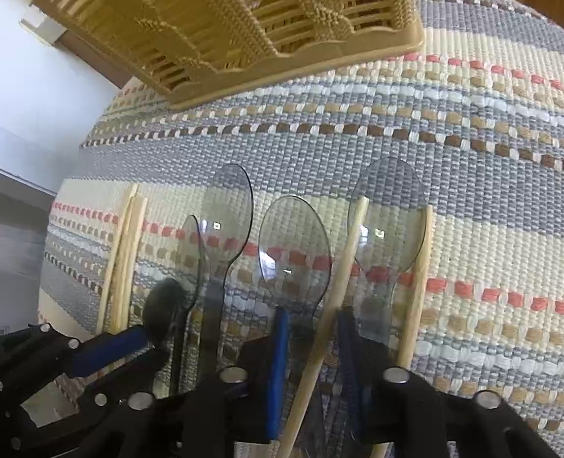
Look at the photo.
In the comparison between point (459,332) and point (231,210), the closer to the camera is point (459,332).
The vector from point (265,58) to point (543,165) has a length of 16.1 centimeters.
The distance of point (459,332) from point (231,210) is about 13.1 centimeters.
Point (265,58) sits 15.8 centimeters from the camera.
